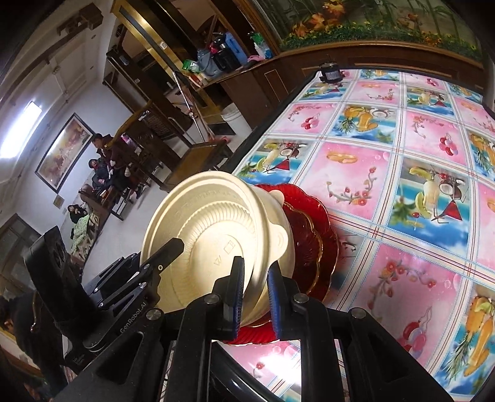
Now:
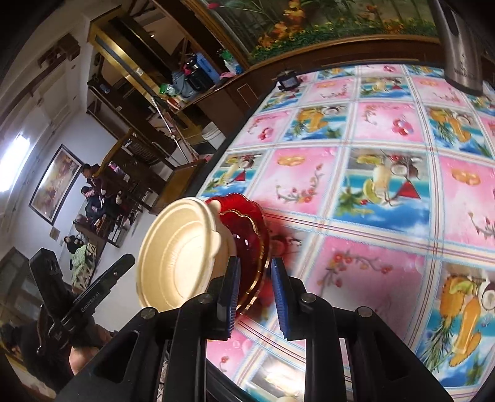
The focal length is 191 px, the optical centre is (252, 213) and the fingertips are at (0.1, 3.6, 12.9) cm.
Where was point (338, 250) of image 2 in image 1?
[391, 259]
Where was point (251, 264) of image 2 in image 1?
[305, 265]
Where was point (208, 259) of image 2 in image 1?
[269, 254]
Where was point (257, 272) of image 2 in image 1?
[316, 275]
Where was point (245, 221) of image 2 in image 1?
[299, 217]
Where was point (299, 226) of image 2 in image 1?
[353, 229]
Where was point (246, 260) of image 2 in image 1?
[297, 260]
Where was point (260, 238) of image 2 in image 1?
[318, 238]
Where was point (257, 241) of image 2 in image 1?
[312, 241]
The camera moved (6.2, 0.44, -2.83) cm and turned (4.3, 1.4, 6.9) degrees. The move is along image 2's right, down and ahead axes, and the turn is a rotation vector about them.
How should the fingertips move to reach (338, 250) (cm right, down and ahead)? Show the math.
Match in image 1: (391, 259)
Lens distortion: too large to triangulate
Estimated depth ≈ 19.6 cm
Right of the camera ≈ 9.6 cm
Down from the camera ≈ 4.2 cm
From the fingertips = (right, down, depth) − fingertips = (9.6, 4.2, 19.6) − (0.1, 3.6, 12.9) = (9.5, 0.6, 6.7) cm
Would closing now pinch that exact spot? no
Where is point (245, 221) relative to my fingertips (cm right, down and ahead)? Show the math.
Match in image 1: (299, 217)
Lens distortion: small
Corrected for the turn = (299, 217) rotated by (-4.3, -1.4, -6.9) degrees = (295, 226)
Parallax in x = 295 − 245 = 50 px
Pixels from centre = 295 − 252 = 43 px
Depth = (focal length × move right − pixels from centre × move ahead) / parallax = (191 × 6.2 − 43 × (-2.83)) / 50 = (1184.2 − (-121.69)) / 50 = 1305.89 / 50 = 26.1 cm
Right of the camera = (x − centre x) × depth / focal length = (245 − 252) × 26.1 / 191 = -1.0 cm
Down from the camera = (y − centre y) × depth / focal length = (221 − 213) × 26.1 / 191 = 1.1 cm
From the fingertips = (right, down, depth) − fingertips = (-1.0, 1.1, 26.1) − (0.1, 3.6, 12.9) = (-1.1, -2.5, 13.2) cm
Would closing now pinch that exact spot? no
